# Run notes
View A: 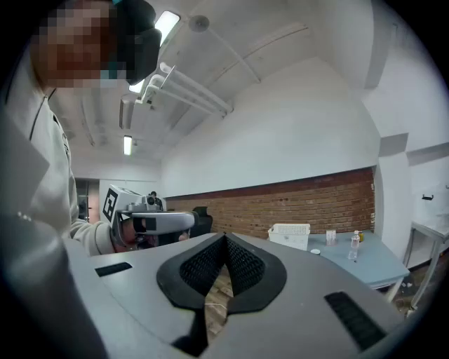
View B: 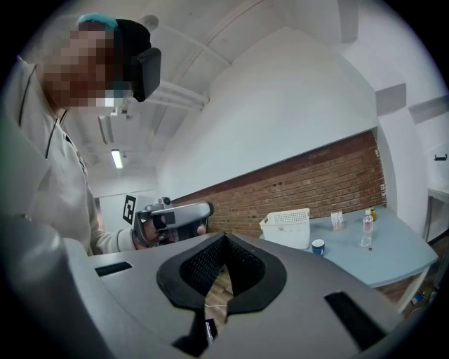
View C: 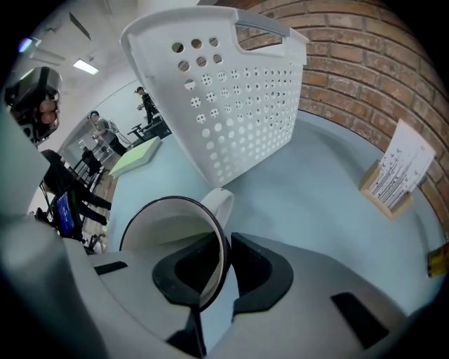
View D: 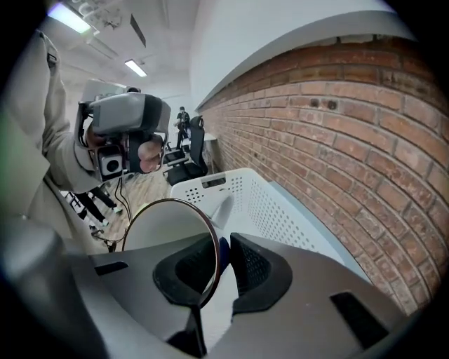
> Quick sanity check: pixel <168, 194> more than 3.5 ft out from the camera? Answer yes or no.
Yes.
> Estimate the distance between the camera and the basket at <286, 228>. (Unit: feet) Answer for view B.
About 2.0 ft.
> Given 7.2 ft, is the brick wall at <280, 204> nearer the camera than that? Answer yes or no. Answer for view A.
Yes.
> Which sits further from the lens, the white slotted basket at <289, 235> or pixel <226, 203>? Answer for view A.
Pixel <226, 203>.
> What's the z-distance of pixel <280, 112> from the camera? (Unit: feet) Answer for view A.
About 3.7 ft.
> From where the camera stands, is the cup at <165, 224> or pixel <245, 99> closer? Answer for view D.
The cup at <165, 224>.
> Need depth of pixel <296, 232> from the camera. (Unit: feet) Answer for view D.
About 0.6 ft.
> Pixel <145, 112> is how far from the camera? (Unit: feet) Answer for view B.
About 5.1 ft.
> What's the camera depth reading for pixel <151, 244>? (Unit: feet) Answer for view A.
About 0.5 ft.
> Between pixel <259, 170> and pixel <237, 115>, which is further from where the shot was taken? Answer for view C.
Pixel <259, 170>.
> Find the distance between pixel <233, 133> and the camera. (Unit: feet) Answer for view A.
About 5.2 ft.
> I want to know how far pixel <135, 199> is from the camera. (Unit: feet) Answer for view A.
About 0.6 ft.
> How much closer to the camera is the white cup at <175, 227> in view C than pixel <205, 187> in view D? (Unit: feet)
0.7 ft.
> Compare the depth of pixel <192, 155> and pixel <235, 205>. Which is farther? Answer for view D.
Pixel <192, 155>.
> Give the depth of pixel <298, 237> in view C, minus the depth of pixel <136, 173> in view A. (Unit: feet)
-10.1 ft.
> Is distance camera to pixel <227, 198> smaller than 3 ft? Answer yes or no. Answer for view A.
No.
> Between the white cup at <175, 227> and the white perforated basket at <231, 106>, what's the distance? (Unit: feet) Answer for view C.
About 0.5 ft.
